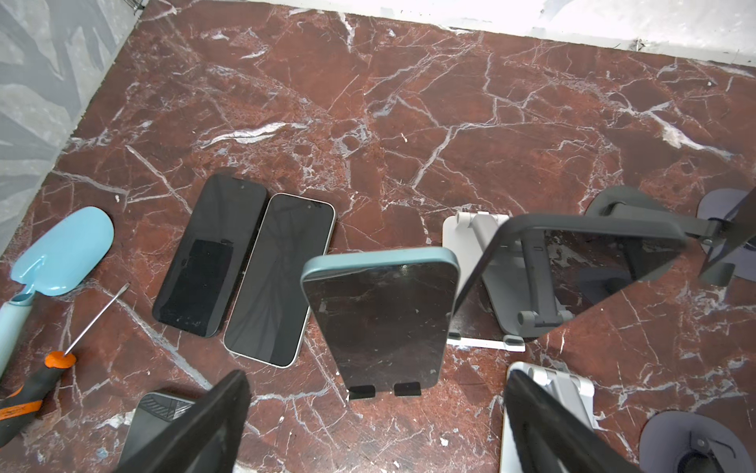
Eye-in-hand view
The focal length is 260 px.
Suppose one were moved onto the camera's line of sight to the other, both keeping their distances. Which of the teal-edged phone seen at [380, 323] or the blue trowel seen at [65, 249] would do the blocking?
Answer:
The teal-edged phone.
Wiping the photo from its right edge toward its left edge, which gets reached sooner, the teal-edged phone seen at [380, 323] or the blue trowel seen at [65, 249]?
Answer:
The teal-edged phone.
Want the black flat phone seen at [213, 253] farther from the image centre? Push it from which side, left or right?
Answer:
Right.
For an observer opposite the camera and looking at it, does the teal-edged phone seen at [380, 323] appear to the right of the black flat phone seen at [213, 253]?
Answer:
No.
